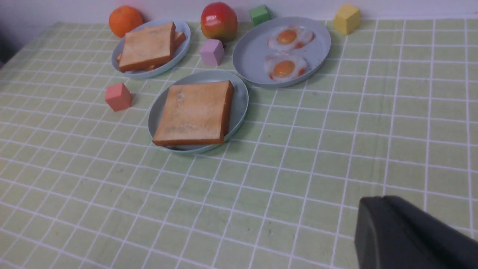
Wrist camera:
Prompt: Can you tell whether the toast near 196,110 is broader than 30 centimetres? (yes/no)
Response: no

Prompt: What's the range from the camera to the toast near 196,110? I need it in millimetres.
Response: roughly 556 millimetres

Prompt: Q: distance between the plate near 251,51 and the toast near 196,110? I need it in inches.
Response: roughly 7.8 inches

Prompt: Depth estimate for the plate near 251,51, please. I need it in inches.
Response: roughly 26.5 inches

